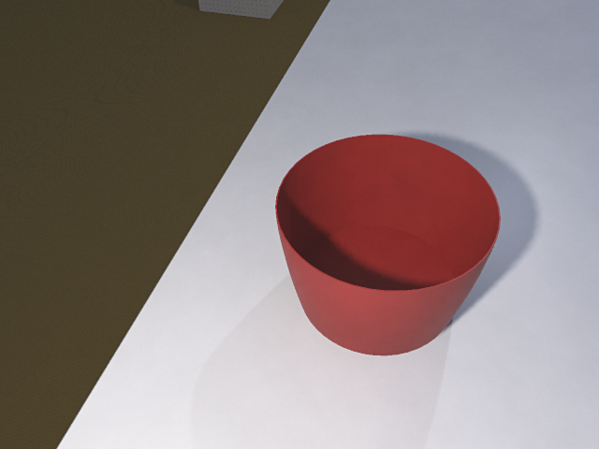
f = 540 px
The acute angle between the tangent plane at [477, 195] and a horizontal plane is 85 deg.
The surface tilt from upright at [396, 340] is 9 deg.
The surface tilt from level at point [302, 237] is 80 deg.
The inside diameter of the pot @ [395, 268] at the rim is 7.2 inches.
